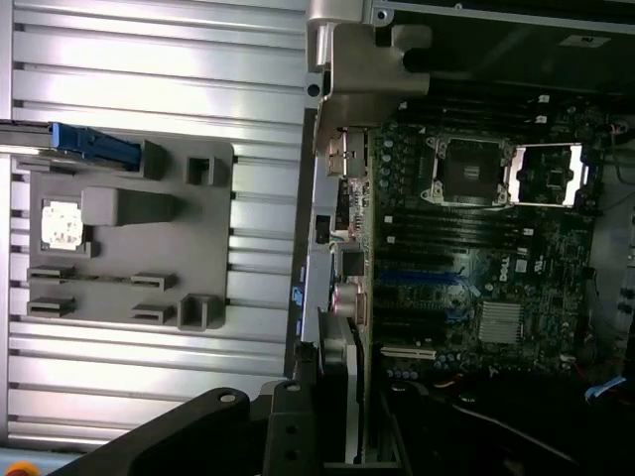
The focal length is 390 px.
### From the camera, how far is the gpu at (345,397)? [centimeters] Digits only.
12.1

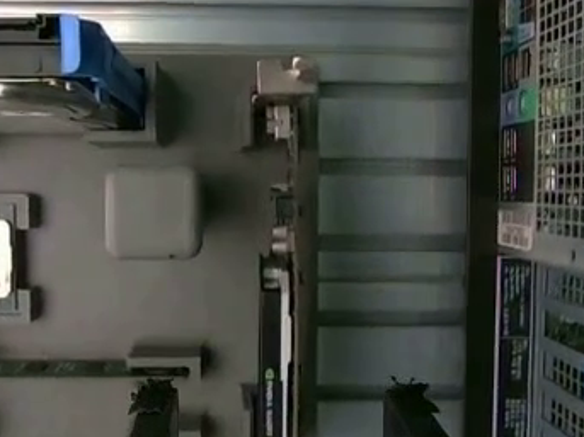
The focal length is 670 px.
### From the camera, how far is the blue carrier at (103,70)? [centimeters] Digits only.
19.4

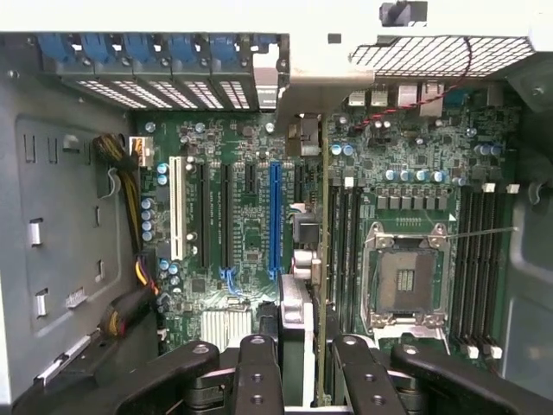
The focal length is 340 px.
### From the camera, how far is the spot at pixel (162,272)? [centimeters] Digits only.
28.8

